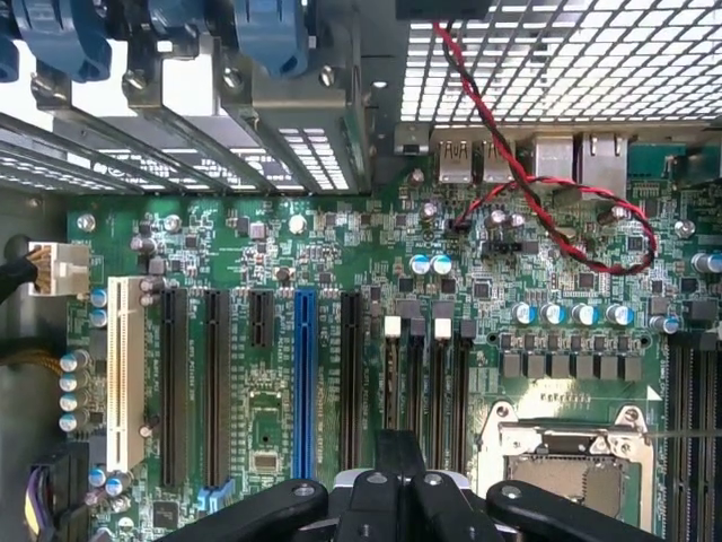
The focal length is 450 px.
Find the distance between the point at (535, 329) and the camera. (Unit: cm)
19.8 centimetres.
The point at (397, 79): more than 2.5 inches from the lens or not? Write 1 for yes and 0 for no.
1
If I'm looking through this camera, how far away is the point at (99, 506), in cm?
20.9 centimetres.
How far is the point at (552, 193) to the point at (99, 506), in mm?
255 millimetres.
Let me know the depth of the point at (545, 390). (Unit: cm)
19.8 centimetres.
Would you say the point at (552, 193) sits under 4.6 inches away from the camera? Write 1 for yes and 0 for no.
0
